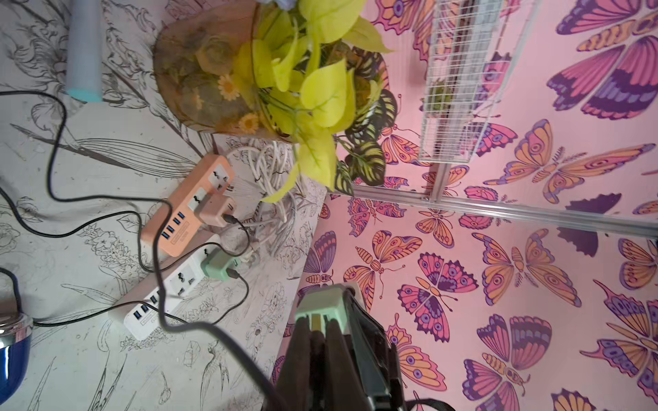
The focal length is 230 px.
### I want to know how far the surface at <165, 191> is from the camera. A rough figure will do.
0.33 m.

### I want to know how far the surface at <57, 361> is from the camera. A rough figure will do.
0.25 m.

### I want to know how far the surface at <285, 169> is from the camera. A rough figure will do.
0.61 m.

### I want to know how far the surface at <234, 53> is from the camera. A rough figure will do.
0.25 m.

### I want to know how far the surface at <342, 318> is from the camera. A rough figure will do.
0.21 m.

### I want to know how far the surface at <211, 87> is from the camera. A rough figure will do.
0.27 m.

